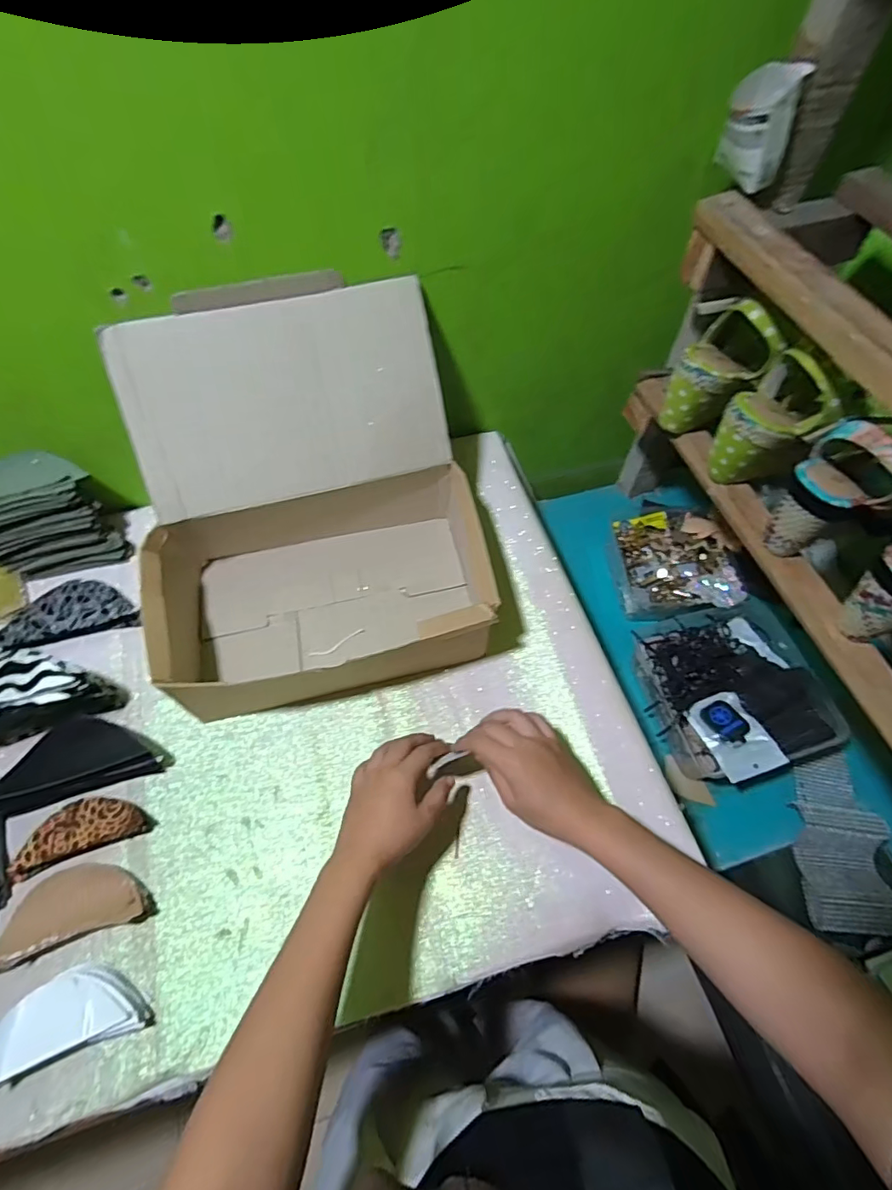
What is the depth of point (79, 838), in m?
0.494
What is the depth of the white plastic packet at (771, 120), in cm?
48.1
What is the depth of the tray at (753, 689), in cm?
67.7
